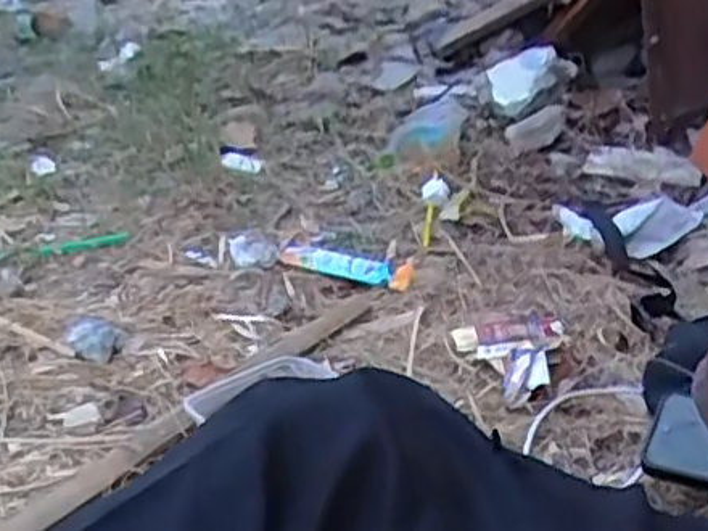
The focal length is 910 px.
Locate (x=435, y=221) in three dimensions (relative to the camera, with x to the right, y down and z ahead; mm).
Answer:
(90, -49, 999)

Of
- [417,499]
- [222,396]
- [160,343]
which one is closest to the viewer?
[417,499]

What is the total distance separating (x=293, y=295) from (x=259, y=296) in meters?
0.038

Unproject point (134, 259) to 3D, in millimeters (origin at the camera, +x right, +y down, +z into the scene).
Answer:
(-233, -6, 959)

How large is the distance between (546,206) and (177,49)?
0.836m

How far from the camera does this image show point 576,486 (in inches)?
16.34

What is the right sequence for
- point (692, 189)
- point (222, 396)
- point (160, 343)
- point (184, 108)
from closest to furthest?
point (222, 396) → point (160, 343) → point (692, 189) → point (184, 108)

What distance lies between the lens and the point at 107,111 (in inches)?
54.73

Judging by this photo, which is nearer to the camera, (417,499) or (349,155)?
(417,499)

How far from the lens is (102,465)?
66.4 centimetres

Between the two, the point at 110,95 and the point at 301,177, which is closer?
the point at 301,177

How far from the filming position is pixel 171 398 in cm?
72.3

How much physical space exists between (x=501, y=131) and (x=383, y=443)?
36.29 inches

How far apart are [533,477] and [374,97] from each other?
3.306 ft

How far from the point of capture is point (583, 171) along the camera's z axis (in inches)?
46.17

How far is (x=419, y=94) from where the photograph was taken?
4.523 feet

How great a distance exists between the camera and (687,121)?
1305mm

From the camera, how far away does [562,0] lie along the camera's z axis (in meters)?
1.499

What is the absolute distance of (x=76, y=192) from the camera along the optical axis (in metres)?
1.143

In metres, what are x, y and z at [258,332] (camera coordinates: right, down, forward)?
(-0.089, 0.062, 0.843)

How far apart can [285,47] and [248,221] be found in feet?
2.311

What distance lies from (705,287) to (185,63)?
3.379 feet

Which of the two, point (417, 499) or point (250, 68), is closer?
point (417, 499)
